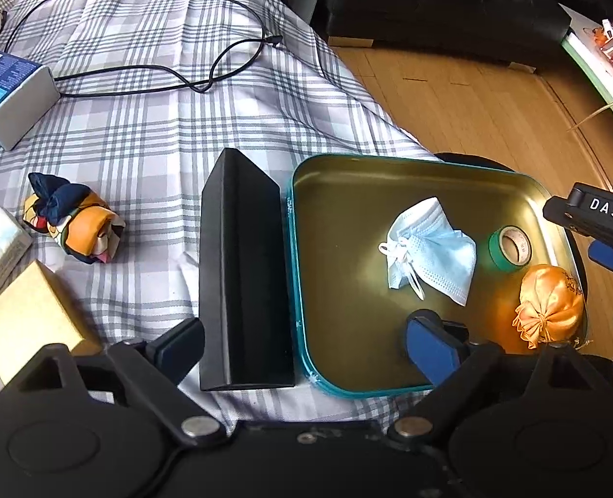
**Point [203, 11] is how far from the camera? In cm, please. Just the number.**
42.8

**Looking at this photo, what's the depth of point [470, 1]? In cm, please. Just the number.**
84.6

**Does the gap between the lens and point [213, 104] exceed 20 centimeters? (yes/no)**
Yes

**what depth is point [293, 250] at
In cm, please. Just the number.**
26.0

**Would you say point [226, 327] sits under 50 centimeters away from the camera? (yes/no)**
Yes

